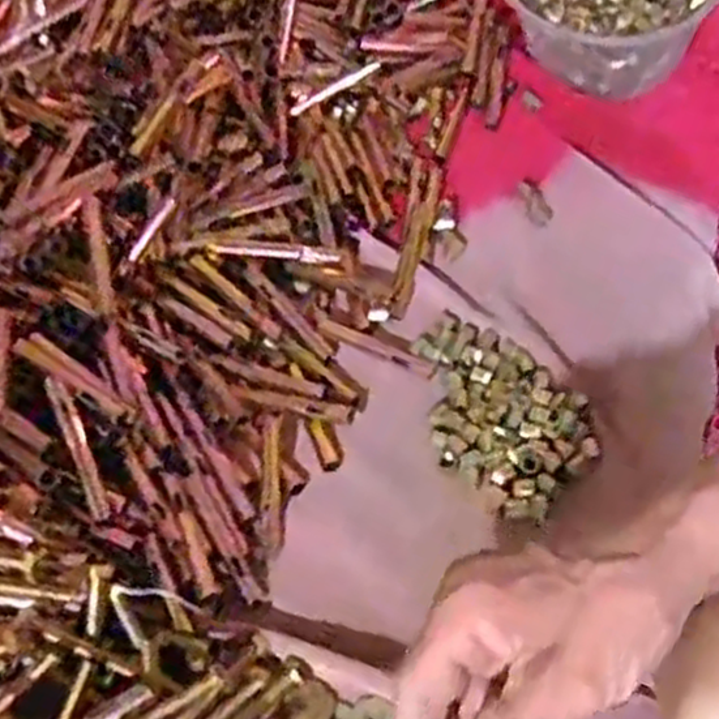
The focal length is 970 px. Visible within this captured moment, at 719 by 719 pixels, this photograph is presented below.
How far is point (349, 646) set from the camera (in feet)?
1.732

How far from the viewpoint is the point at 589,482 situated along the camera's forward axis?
0.538m

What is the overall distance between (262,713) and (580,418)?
23.9 cm

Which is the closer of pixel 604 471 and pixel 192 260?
pixel 604 471

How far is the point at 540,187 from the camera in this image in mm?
681

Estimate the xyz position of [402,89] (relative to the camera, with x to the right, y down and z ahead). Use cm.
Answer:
(3.6, -20.2, 74.2)

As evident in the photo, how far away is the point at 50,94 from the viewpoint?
2.393 ft

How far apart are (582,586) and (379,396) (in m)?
0.291

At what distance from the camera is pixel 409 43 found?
29.85 inches

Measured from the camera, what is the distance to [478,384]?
0.596 metres

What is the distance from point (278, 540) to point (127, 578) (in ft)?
0.285

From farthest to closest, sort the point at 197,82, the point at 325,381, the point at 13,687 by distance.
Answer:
the point at 197,82, the point at 325,381, the point at 13,687

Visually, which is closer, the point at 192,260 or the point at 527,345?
the point at 527,345

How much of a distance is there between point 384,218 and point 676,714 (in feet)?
1.310

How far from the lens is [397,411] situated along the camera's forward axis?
604 mm

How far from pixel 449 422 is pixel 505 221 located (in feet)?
0.548

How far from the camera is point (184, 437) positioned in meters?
0.611

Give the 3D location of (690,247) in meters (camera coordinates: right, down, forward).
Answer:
(0.224, -0.076, 0.634)

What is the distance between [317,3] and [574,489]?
1.434ft

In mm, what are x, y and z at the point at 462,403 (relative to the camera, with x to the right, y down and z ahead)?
(65, 28, 593)

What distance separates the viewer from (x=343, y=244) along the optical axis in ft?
2.239

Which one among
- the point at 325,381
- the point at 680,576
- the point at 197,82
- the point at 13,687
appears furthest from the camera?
the point at 197,82
